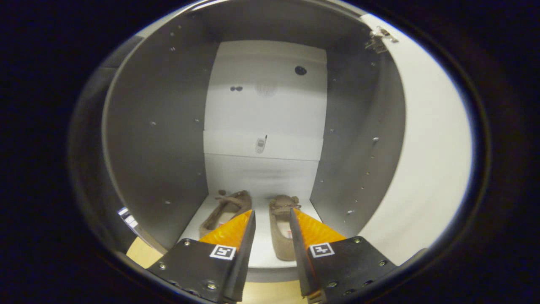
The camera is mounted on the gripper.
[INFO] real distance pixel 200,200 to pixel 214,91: 360 millimeters
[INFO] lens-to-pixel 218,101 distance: 332 millimeters
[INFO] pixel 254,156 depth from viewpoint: 379 millimeters
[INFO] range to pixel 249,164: 385 millimeters
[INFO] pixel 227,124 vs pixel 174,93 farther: Pixel 227,124
